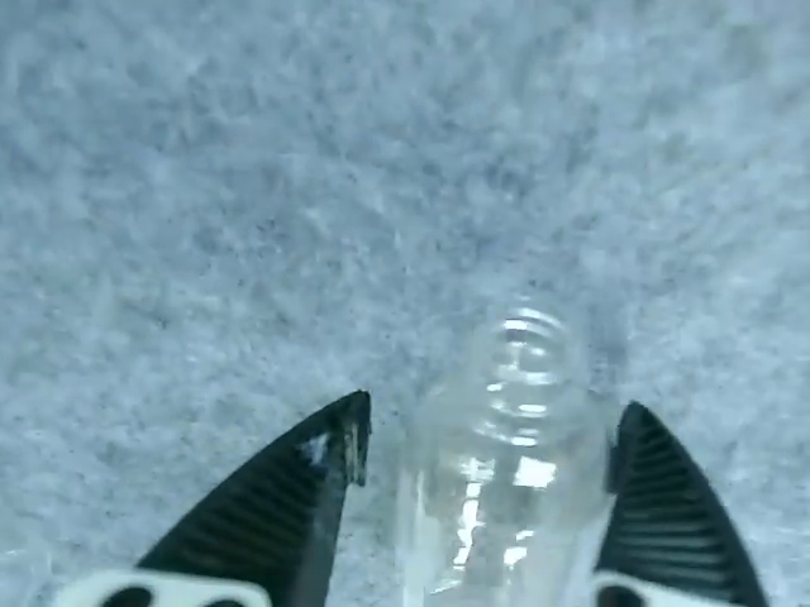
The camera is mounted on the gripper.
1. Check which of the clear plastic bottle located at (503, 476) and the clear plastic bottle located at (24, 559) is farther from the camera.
The clear plastic bottle located at (24, 559)
